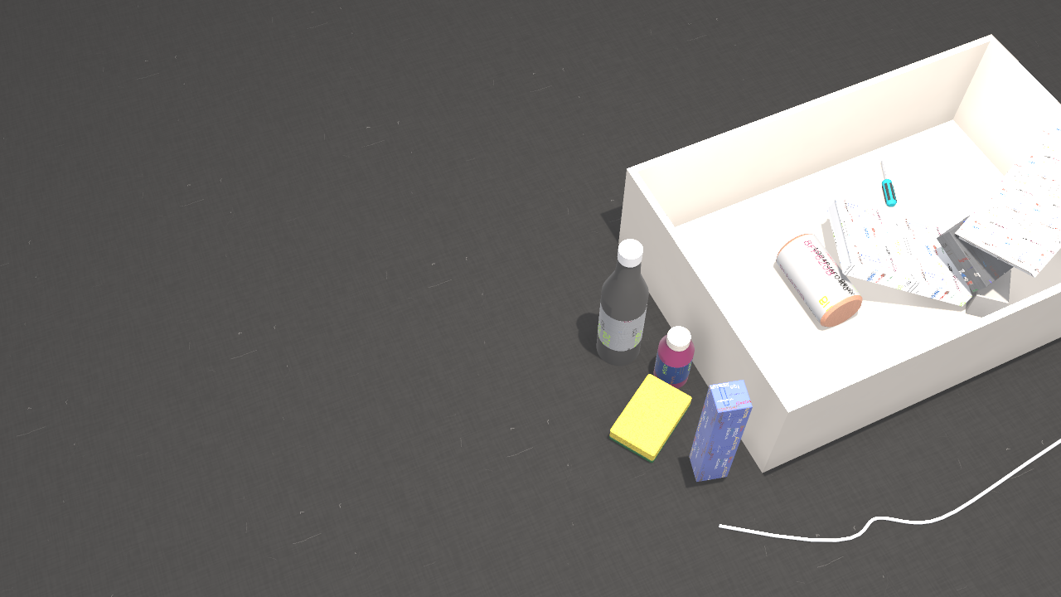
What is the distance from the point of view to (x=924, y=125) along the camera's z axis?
5.517 ft

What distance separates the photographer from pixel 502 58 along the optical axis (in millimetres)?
1788

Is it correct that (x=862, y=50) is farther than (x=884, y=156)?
Yes

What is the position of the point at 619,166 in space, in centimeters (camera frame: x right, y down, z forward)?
(13.7, -20.4, 166.1)

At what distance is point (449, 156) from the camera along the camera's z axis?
1.673 meters

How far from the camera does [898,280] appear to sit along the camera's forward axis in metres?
1.455

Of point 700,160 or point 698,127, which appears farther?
point 698,127

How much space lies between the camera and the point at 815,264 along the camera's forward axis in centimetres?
147.7

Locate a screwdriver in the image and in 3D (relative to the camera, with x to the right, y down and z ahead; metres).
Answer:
[888,190], at (0.534, -0.162, 1.611)

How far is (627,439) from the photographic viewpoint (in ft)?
4.535

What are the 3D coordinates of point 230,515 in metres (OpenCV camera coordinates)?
(-0.376, 0.272, 1.354)

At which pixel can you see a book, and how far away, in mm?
[1023,209], 1389 mm

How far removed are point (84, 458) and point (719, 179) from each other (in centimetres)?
93.9

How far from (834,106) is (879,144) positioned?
0.184 meters

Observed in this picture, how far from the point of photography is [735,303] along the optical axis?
152.0cm

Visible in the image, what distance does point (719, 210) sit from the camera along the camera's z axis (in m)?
1.610

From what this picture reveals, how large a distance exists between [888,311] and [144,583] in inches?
41.05

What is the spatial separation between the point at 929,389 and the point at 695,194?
0.414 meters

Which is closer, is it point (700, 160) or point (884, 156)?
point (700, 160)
